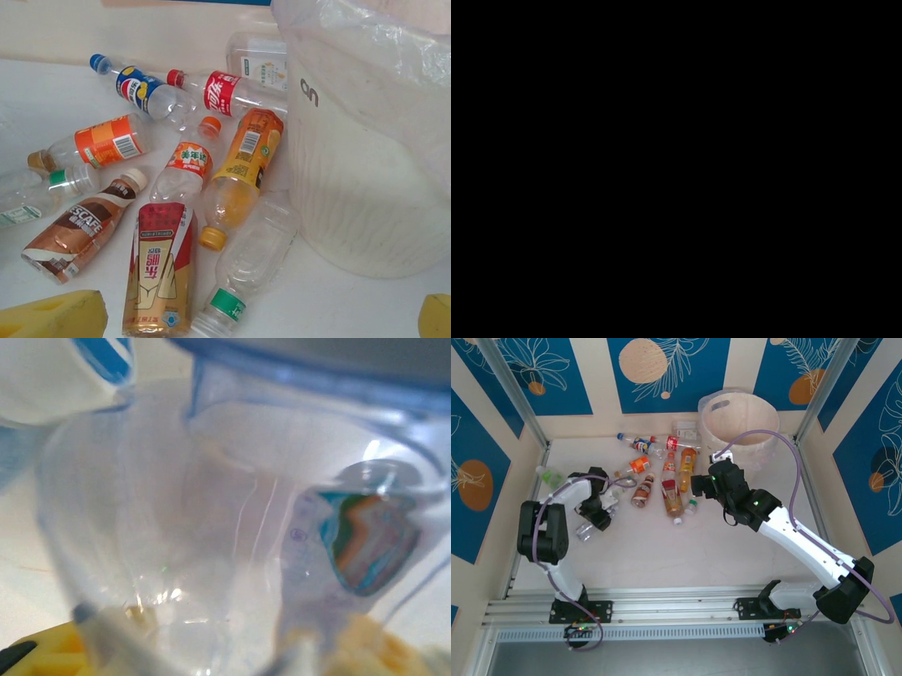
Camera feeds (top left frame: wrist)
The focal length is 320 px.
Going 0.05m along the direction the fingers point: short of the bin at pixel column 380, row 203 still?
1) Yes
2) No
1

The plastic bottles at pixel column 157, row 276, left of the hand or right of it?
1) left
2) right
1

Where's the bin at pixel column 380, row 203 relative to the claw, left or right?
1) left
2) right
2

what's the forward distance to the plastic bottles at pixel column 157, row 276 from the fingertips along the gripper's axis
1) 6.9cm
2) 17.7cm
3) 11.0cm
2

